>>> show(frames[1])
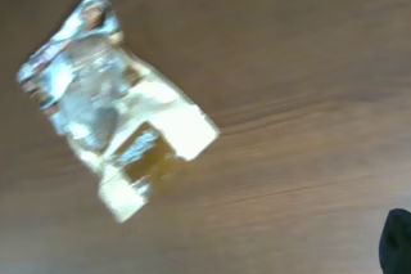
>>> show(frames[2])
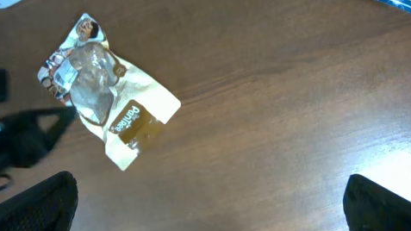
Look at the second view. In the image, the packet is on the left.
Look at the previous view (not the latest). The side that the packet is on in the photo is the left.
